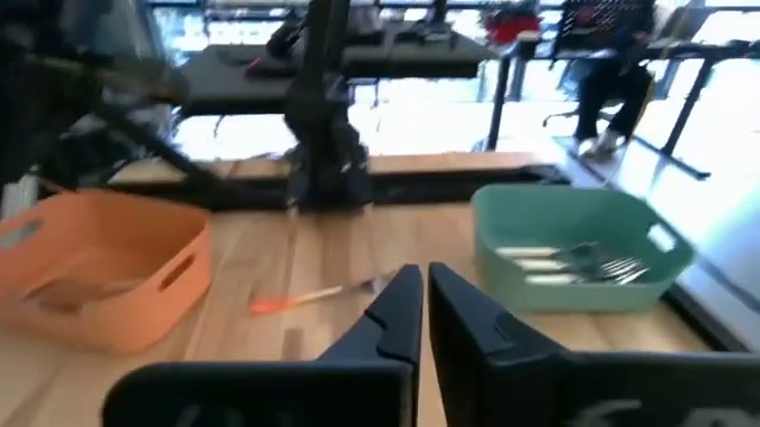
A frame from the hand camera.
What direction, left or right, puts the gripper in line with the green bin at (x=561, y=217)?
right
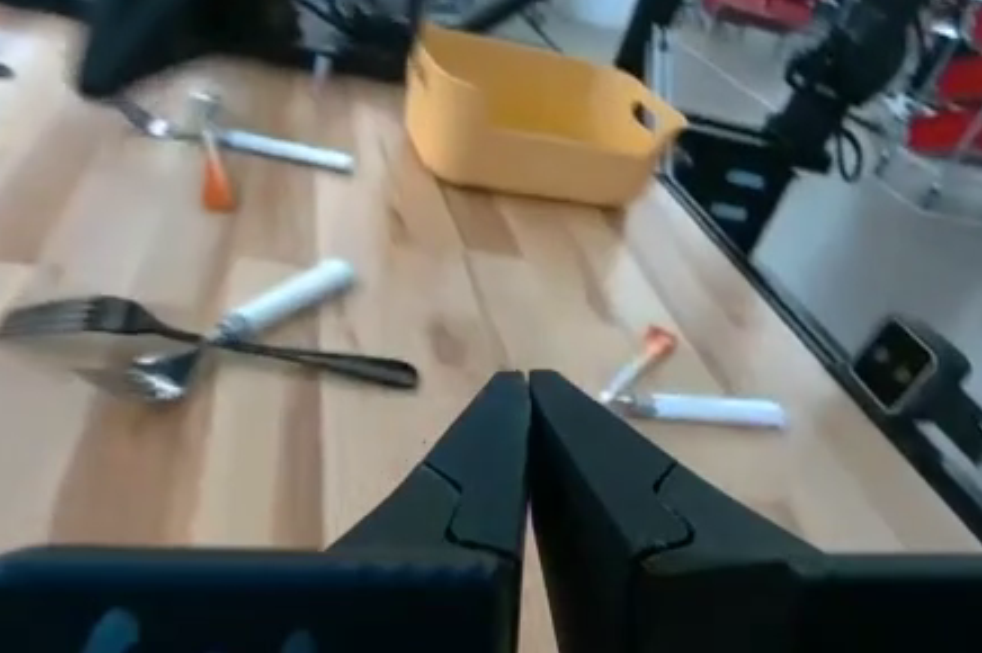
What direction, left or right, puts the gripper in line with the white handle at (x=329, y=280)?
left
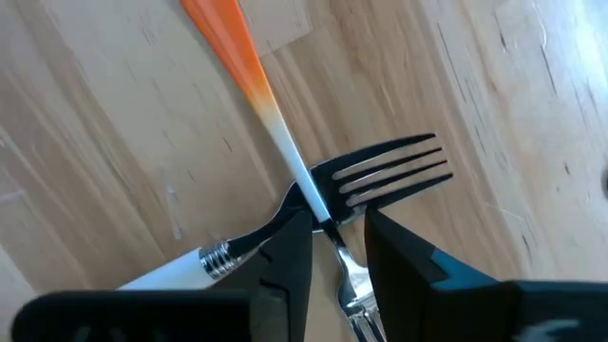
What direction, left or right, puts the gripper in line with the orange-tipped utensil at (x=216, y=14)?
left
